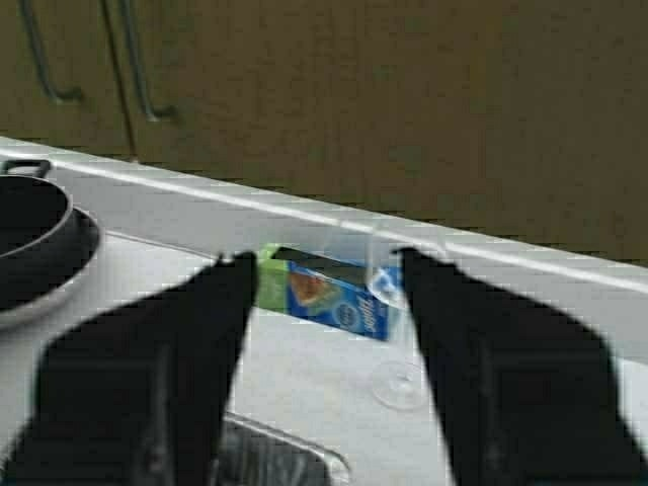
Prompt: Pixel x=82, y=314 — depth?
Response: 77.9 centimeters

